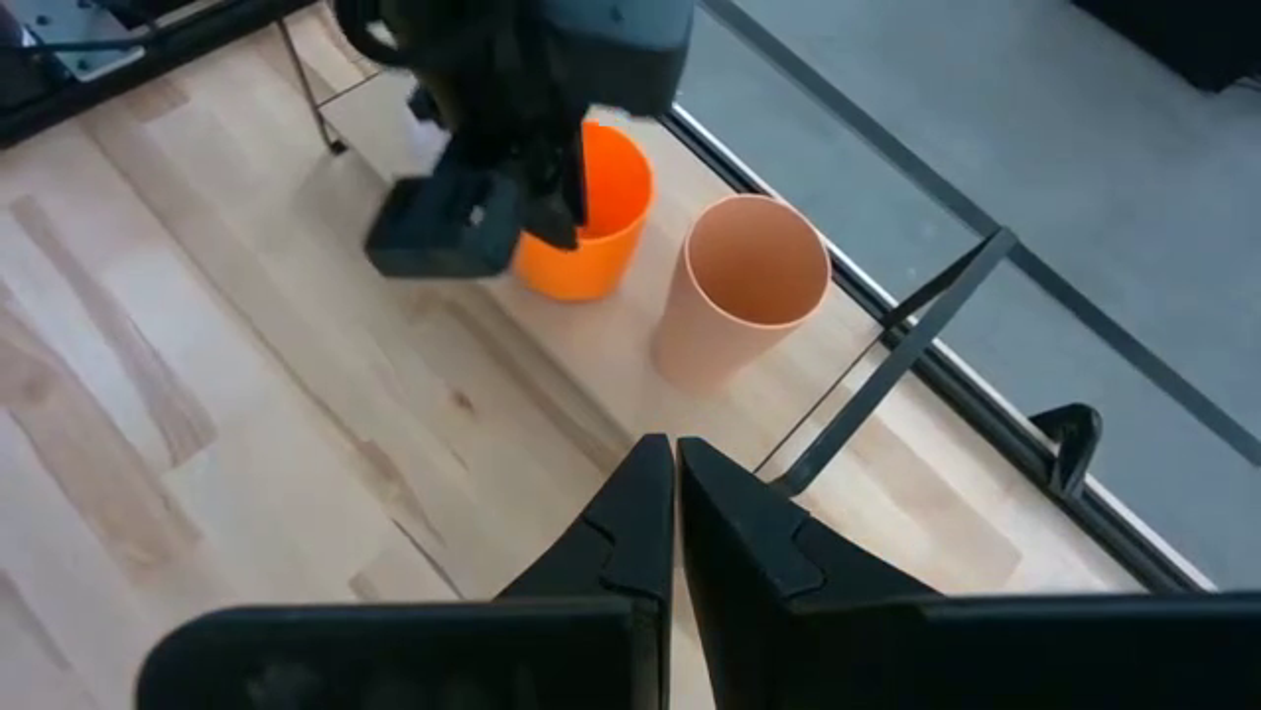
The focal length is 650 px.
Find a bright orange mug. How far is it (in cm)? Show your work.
Pixel: (576, 275)
Endpoints: (552, 296), (629, 141)
Apparent size = √((629 − 552)² + (296 − 141)²) = 173 px
Real size ≈ 10.9 cm
Distance = focal length × real size ÷ apparent size = 650 × 10.9 ÷ 173 = 41.0 cm
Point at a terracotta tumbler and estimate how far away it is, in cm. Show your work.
Pixel: (751, 283)
Endpoints: (684, 242), (775, 343)
Apparent size = √((775 − 684)² + (343 − 242)²) = 136 px
Real size ≈ 7.2 cm
Distance = focal length × real size ÷ apparent size = 650 × 7.2 ÷ 136 = 34.4 cm
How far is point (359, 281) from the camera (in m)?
0.469
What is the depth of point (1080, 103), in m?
1.921
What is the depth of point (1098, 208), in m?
1.770
